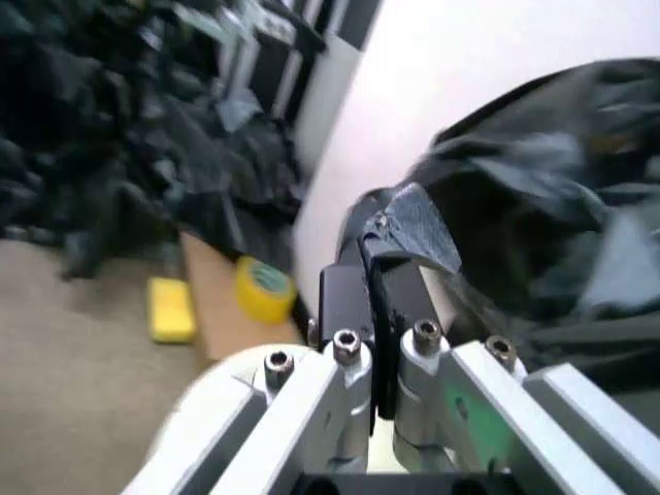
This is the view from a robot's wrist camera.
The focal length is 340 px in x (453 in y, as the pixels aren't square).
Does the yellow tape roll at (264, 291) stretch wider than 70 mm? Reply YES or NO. YES
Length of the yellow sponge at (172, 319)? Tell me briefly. 115 mm or so.
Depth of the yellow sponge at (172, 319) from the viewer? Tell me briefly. Approximately 619 mm.
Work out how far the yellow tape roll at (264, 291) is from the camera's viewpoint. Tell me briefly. Maybe 692 mm.
